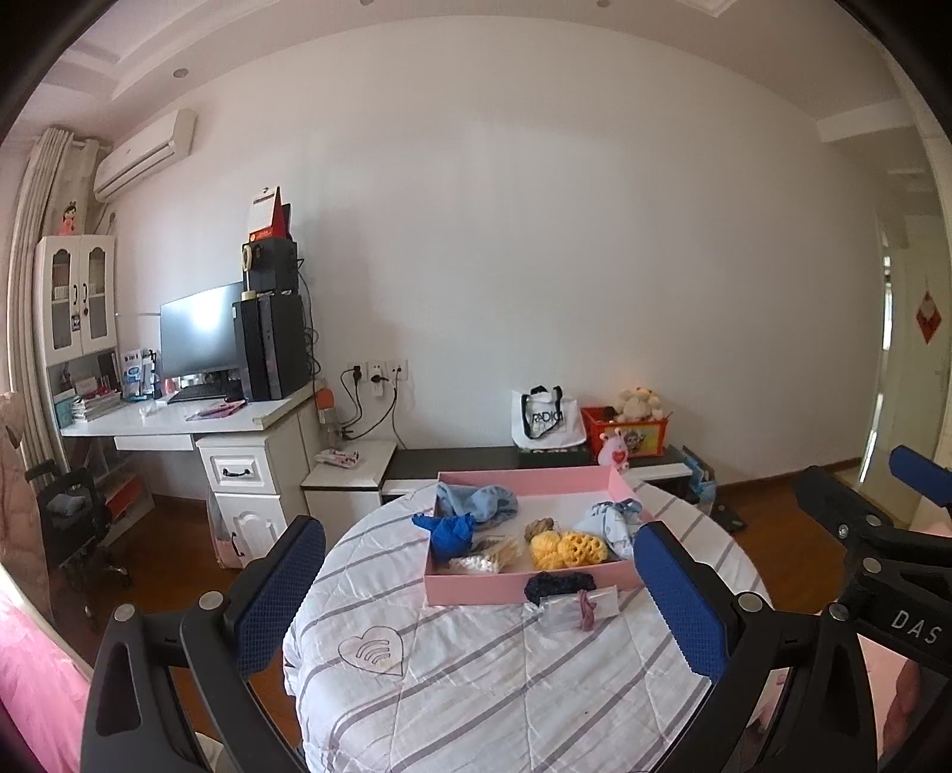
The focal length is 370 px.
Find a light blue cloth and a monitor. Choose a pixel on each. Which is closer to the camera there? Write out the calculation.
Light blue cloth: at (491, 505), depth ≈ 51.4 cm
Monitor: at (196, 328), depth ≈ 130.2 cm
Comparison: 51.4 < 130.2
Closer: light blue cloth
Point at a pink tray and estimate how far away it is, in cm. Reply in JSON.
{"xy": [444, 588], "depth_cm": 38.0}
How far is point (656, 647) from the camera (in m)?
0.295
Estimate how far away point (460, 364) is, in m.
1.546
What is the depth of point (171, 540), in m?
1.458
